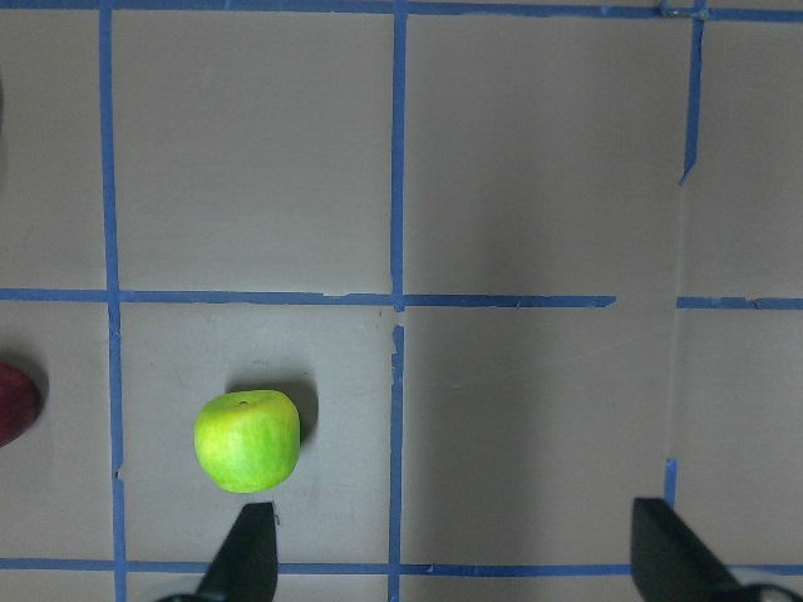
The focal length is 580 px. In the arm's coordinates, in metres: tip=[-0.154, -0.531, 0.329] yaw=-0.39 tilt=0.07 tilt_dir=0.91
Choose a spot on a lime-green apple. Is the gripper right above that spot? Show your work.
Lime-green apple: pixel (247, 442)
Spot straight below the gripper: (415, 352)
Offset right in the picture ≈ -0.127 m
Offset up in the picture ≈ -0.056 m
Picture right, in the arm's axes = (cos(yaw), sin(yaw)) = (cos(-0.39), sin(-0.39)) = (0.925, -0.380)
Picture up, in the arm's axes = (-sin(yaw), cos(yaw)) = (0.380, 0.925)
Move = offset right × picture right + offset up × picture up = -0.127 × (0.925, -0.380) + (-0.056) × (0.380, 0.925) = (-0.139, -0.004) m
New position = tip + move = (-0.154, -0.531) + (-0.139, -0.004) = (-0.293, -0.535) m
Length of the move = √((-0.139)² + (-0.004)²) = 0.139 m
Lined up (within 0.02 m)? 0.139 ≥ 0.02, so no
